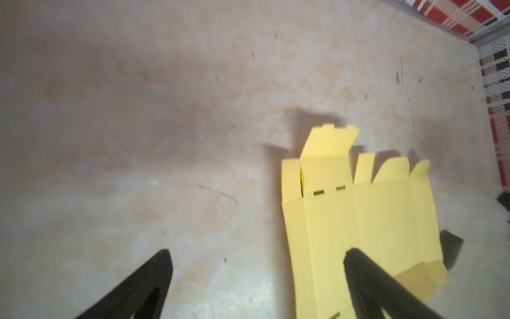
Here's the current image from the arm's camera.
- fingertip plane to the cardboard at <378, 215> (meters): 0.15
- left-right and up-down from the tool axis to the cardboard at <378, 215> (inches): right 8; down 5
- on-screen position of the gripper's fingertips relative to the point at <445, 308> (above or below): above
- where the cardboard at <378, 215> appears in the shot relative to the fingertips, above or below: above
